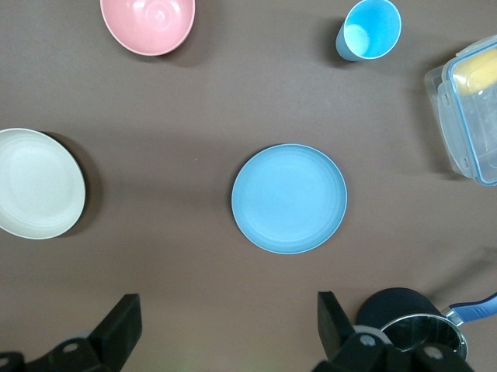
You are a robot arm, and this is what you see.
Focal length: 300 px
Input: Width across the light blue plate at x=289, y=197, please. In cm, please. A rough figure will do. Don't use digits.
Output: Twenty centimetres.
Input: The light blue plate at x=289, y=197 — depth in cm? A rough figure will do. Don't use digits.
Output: Fifty-four centimetres.
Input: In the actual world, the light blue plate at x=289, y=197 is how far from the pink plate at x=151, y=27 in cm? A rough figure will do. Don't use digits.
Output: Thirty-six centimetres.
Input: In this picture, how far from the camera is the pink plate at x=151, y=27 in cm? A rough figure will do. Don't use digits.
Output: Forty-seven centimetres.
